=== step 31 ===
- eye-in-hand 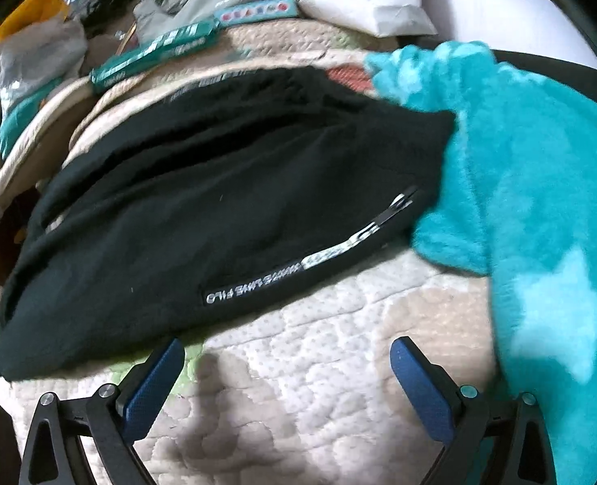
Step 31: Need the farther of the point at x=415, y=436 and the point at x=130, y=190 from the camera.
the point at x=130, y=190
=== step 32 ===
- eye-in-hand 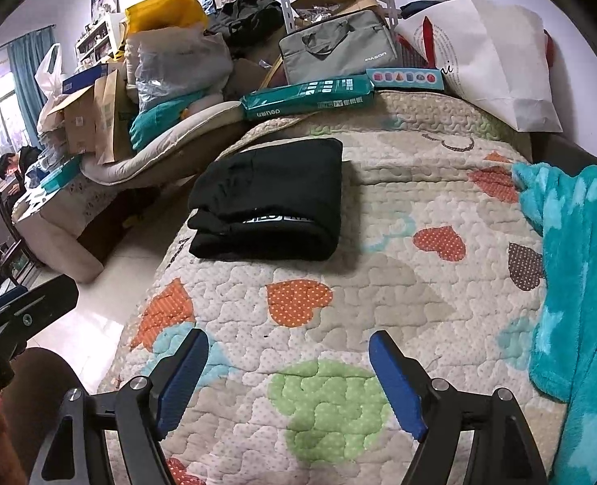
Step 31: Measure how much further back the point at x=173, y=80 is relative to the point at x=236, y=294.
27.9 cm
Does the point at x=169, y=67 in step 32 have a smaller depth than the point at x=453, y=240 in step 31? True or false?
false
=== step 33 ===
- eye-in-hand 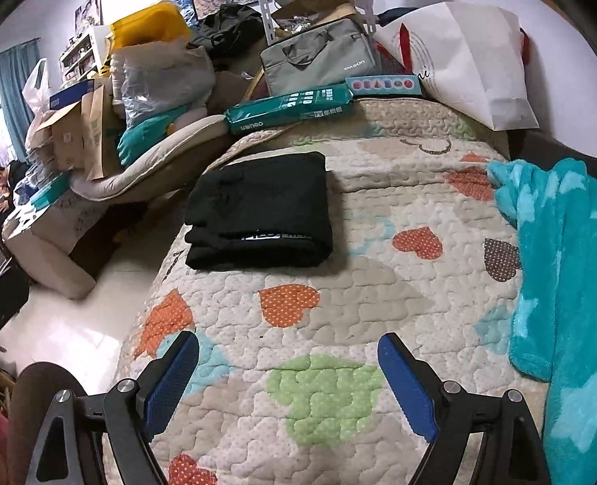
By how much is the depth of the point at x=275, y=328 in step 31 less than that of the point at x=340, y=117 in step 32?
41.4 cm
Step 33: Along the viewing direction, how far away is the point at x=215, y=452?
13.3 cm
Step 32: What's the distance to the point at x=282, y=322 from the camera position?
20.8 cm
